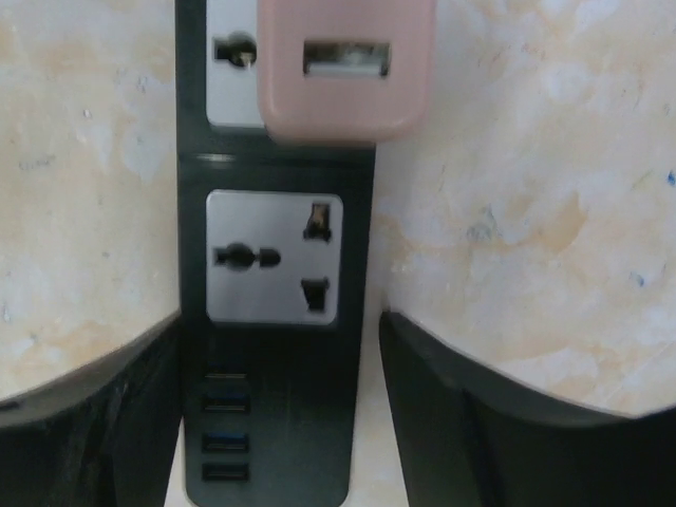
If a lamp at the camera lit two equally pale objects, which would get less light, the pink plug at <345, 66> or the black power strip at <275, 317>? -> the black power strip
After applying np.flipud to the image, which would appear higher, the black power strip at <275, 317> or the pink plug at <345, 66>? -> the black power strip
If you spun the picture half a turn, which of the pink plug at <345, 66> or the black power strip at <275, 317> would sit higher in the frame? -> the black power strip
